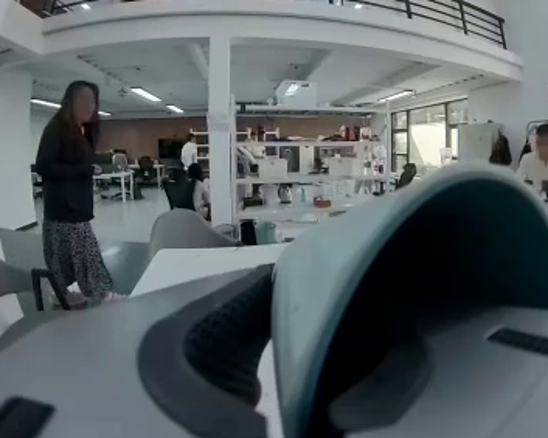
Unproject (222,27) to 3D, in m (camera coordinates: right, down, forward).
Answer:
(-0.581, -2.067, 1.957)

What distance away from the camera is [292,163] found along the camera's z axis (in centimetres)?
729.1

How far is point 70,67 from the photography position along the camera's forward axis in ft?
8.189

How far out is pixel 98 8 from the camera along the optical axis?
158.1 centimetres

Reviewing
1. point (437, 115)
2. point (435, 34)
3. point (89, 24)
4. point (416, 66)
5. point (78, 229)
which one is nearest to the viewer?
point (78, 229)

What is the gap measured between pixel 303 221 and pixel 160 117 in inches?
203.59

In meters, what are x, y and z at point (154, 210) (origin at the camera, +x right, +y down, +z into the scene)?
(-2.409, -0.088, 4.498)

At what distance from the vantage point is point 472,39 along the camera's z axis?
221.8 cm

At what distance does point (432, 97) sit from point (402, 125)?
162.0 centimetres

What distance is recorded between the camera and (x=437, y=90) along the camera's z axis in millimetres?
4396

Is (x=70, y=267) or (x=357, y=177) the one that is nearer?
(x=70, y=267)

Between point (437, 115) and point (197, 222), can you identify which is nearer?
point (197, 222)

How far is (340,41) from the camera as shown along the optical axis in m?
2.143

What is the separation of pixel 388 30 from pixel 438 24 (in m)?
1.339

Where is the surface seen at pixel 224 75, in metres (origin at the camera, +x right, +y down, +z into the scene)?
(-0.546, -1.514, 2.144)

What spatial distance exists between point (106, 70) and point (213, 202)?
3.526 meters

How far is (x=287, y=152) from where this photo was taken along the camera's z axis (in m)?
7.185

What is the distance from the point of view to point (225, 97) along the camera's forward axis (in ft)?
7.284

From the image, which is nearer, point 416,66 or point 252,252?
point 252,252

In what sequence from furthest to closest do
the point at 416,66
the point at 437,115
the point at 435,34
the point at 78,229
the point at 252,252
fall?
the point at 437,115 > the point at 416,66 > the point at 435,34 > the point at 78,229 > the point at 252,252

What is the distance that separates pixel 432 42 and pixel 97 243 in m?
4.290

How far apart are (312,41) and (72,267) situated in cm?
305.9

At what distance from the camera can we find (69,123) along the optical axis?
1039 millimetres
